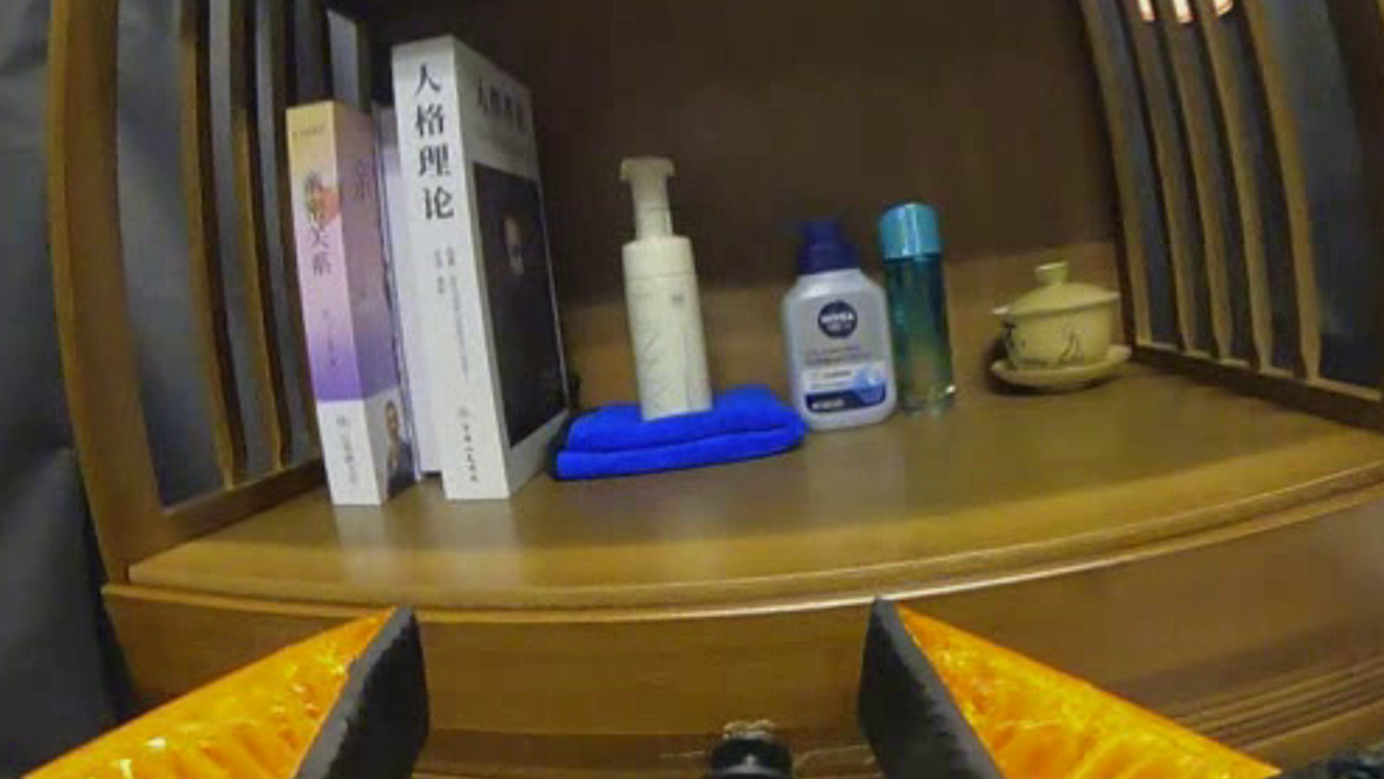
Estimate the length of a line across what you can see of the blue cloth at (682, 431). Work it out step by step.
Physical size ≈ 12.7 cm
Edge pixels: (558, 451), (793, 414)
Apparent size = √((793 − 558)² + (451 − 414)²) = 238 px
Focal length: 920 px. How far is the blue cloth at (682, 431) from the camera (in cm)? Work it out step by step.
Depth = focal length × physical size / apparent size = 920 × 12.7 / 238 = 49.1 cm
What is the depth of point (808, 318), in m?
0.52
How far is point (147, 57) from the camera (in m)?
0.94
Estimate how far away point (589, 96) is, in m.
0.67
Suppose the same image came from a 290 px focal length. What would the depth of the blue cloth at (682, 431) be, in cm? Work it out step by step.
Depth = focal length × physical size / apparent size = 290 × 12.7 / 238 = 15.5 cm
